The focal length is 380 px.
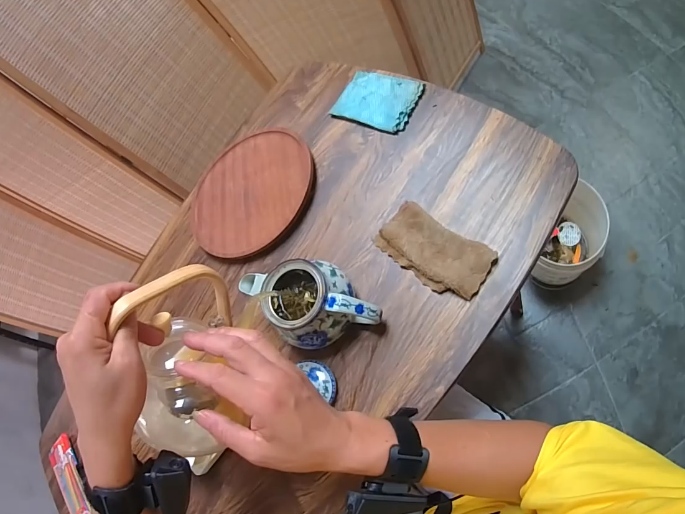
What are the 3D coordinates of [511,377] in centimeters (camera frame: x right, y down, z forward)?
(51.1, 35.9, 103.1)

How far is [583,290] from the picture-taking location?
1.041 metres

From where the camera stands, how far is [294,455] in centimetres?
26.2

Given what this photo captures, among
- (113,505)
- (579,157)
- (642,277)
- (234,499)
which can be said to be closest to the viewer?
(113,505)

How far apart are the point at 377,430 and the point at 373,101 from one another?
498 mm

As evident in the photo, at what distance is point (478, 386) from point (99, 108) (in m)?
1.329

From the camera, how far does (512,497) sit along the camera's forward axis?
0.297 meters

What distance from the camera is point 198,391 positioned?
35.4 cm

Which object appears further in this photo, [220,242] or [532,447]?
[220,242]

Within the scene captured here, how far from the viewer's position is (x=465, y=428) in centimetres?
30.4

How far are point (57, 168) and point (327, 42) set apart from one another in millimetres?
914

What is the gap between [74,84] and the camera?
2.325 feet

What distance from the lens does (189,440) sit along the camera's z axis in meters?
0.335

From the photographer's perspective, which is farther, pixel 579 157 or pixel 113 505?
pixel 579 157

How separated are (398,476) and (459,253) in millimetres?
276

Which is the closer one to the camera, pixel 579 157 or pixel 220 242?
pixel 220 242

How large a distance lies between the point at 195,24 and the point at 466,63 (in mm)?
1075

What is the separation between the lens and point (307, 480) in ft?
1.423

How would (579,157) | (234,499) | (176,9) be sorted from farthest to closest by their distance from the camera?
1. (579,157)
2. (176,9)
3. (234,499)

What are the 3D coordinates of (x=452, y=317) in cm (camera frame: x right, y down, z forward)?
(13.3, 7.2, 44.6)

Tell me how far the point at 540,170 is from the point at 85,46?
1.004 m

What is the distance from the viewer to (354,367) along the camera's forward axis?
1.536 ft

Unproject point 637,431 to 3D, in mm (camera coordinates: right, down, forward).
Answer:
(915, 529, 814)
